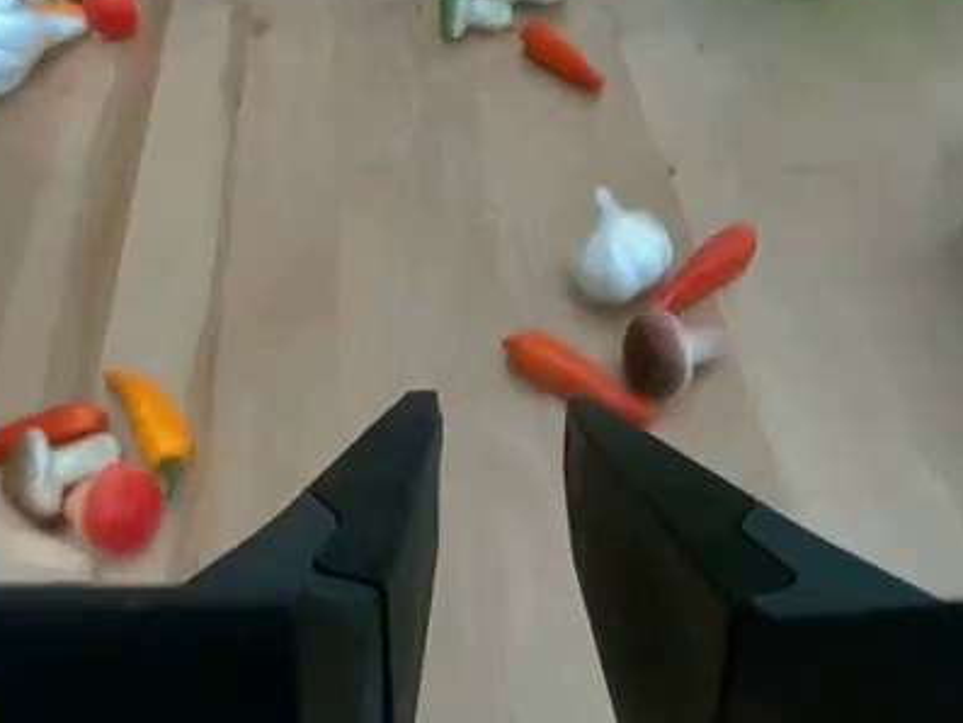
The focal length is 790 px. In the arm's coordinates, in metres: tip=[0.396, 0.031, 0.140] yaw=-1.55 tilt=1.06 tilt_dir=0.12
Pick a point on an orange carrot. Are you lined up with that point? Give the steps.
Orange carrot: at (559, 369)
Spot straight below the gripper: (559, 679)
Gap right in the image: about 0.009 m
Gap up in the image: about 0.093 m
Image right, in the arm's axes = (cos(yaw), sin(yaw)) = (cos(-1.55), sin(-1.55)) = (0.021, -1.000)
Image up, in the arm's axes = (-sin(yaw), cos(yaw)) = (1.000, 0.021)
Move = gap right * image right + gap up * image up = 0.009 * (0.021, -1.000) + 0.093 * (1.000, 0.021) = (0.093, -0.007) m
New position = tip + move = (0.396, 0.031) + (0.093, -0.007) = (0.489, 0.024) m
Distance to move = sqrt(0.093^2 + (-0.007)^2) = 0.093 m
Lined up (within 0.02 m)? 0.093 >= 0.02, so no
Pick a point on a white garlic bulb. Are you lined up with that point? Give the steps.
White garlic bulb: at (629, 251)
Spot straight below the gripper: (559, 679)
Gap right in the image: about 0.038 m
Gap up in the image: about 0.130 m
Image right, in the arm's axes = (cos(yaw), sin(yaw)) = (cos(-1.55), sin(-1.55)) = (0.021, -1.000)
Image up, in the arm's axes = (-sin(yaw), cos(yaw)) = (1.000, 0.021)
Move = gap right * image right + gap up * image up = 0.038 * (0.021, -1.000) + 0.130 * (1.000, 0.021) = (0.131, -0.035) m
New position = tip + move = (0.396, 0.031) + (0.131, -0.035) = (0.527, -0.004) m
Distance to move = sqrt(0.131^2 + (-0.035)^2) = 0.136 m
Lined up (within 0.02 m)? 0.136 >= 0.02, so no
